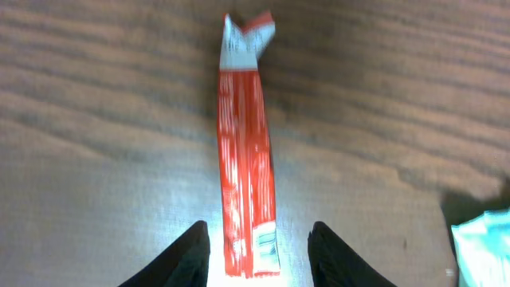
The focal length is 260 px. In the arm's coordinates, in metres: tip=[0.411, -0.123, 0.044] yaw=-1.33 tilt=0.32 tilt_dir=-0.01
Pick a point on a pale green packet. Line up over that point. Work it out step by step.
Pale green packet: pixel (482, 234)
Going straight down, the gripper lands at: (247, 189)
Offset right in the image ≈ 0.138 m
Offset up in the image ≈ -0.026 m
Image right, in the arm's axes = (cos(yaw), sin(yaw)) = (cos(-1.33), sin(-1.33)) = (0.238, -0.971)
Image up, in the arm's axes = (-sin(yaw), cos(yaw)) = (0.971, 0.238)
Move = offset right × image right + offset up × image up = 0.138 × (0.238, -0.971) + (-0.026) × (0.971, 0.238) = (0.008, -0.140) m
Goal = tip + move = (0.411, -0.123) + (0.008, -0.140) = (0.419, -0.263) m
Length of the move = √(0.008² + (-0.140)²) = 0.140 m
Already lined up (within 0.02 m)? 0.140 ≥ 0.02, so no
